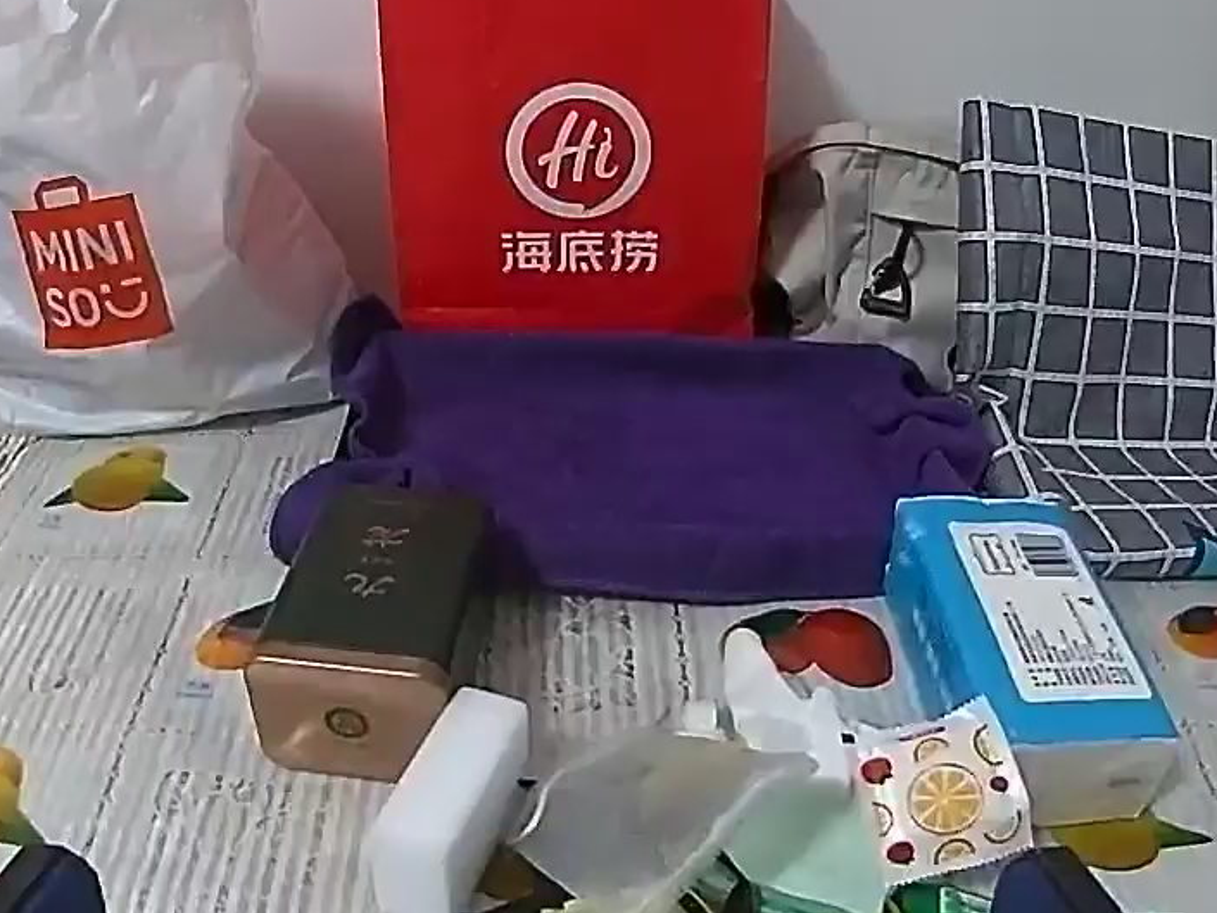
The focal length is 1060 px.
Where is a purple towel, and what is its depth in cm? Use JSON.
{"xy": [630, 463], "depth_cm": 60.1}
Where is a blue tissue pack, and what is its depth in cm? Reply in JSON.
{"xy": [1003, 618], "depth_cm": 41.9}
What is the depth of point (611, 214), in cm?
61.9
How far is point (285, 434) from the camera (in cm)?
63.1
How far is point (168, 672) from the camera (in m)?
0.472
